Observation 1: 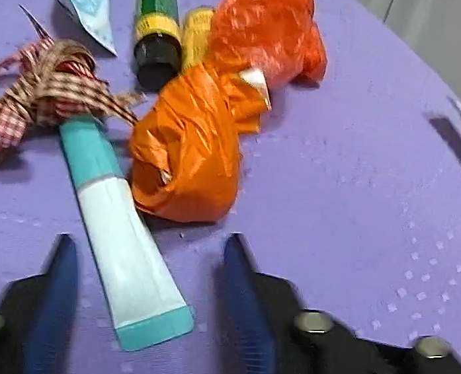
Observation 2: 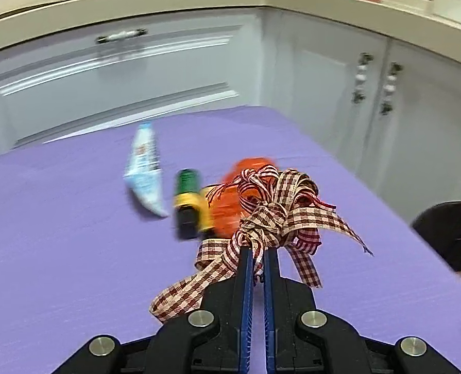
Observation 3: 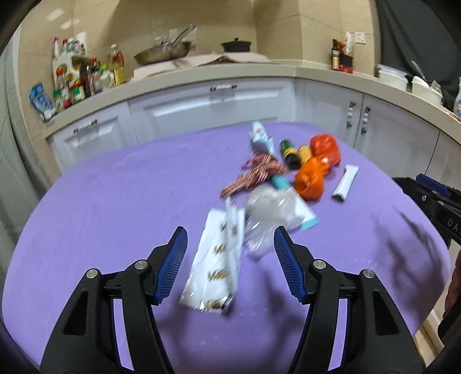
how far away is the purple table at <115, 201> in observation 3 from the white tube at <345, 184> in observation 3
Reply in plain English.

The Euclidean distance from the white tube at <345, 184> in observation 3 to the purple table at <115, 201> in observation 3 measures 349 mm.

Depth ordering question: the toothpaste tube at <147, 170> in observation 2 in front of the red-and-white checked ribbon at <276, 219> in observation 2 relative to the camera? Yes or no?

No.

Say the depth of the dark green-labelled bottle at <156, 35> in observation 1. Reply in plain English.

The distance between the lens and the dark green-labelled bottle at <156, 35> in observation 1 is 179 mm.

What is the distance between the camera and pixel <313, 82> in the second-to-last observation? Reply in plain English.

Looking through the camera, pixel <313, 82> in the second-to-last observation is about 764 mm away.

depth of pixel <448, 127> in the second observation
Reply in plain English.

Pixel <448, 127> in the second observation is at a depth of 501 mm.

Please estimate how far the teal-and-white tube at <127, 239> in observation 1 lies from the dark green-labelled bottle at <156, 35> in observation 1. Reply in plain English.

The distance from the teal-and-white tube at <127, 239> in observation 1 to the dark green-labelled bottle at <156, 35> in observation 1 is 101 mm.

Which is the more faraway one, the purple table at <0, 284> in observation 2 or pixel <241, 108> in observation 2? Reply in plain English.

Of the purple table at <0, 284> in observation 2 and pixel <241, 108> in observation 2, the one sitting further away is pixel <241, 108> in observation 2.

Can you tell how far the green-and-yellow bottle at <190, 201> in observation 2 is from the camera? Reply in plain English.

Relative to the camera, the green-and-yellow bottle at <190, 201> in observation 2 sits at a depth of 269 mm.

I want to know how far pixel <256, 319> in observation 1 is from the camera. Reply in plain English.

Pixel <256, 319> in observation 1 lies at roughly 92 mm from the camera.

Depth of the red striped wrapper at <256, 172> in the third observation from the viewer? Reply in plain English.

Looking through the camera, the red striped wrapper at <256, 172> in the third observation is about 231 mm away.

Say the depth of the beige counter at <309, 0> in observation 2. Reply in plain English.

The beige counter at <309, 0> in observation 2 has a depth from the camera of 646 mm.

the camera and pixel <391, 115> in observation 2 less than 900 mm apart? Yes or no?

Yes.

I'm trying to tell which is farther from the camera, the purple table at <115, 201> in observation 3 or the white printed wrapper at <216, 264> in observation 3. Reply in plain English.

When the purple table at <115, 201> in observation 3 and the white printed wrapper at <216, 264> in observation 3 are compared by camera distance, the farther is the purple table.

